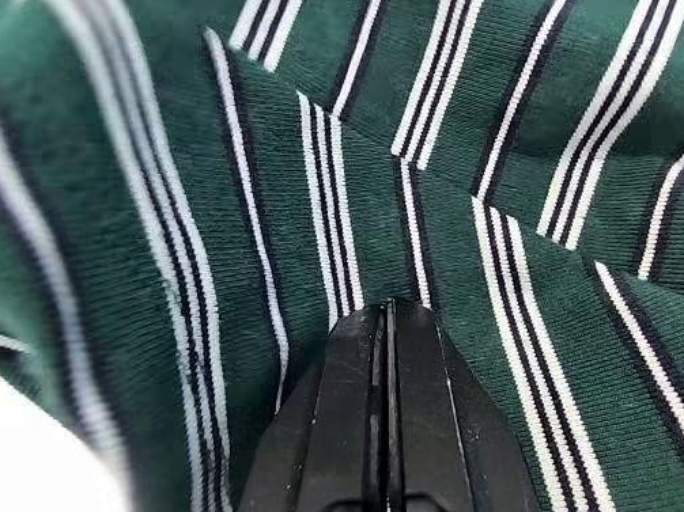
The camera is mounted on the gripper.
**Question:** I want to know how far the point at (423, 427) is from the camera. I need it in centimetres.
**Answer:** 6 cm

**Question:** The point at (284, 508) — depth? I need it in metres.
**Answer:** 0.05 m

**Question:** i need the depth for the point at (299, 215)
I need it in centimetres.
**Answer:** 10 cm

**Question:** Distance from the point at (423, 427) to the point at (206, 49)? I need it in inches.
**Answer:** 3 in

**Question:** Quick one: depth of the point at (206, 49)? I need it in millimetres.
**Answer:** 90 mm

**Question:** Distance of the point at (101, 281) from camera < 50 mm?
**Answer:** no

